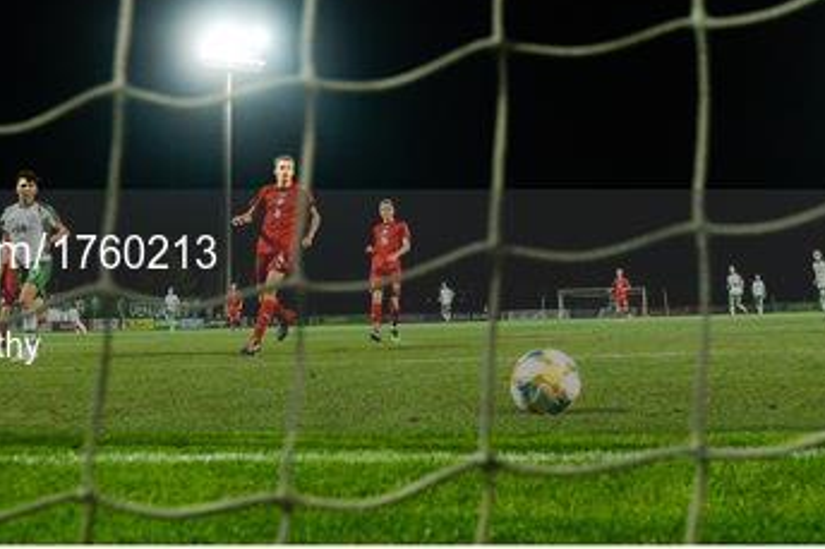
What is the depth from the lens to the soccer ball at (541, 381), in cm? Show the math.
Opposite edges: (508, 382), (582, 382)
Real size across the line of sight ≈ 27.0 cm
Size in the image = 582 - 508 = 74 px
Focal length ≈ 1370 px
Depth = focal length · real size / size in the image = 1370 · 27.0 / 74 = 499.9 cm
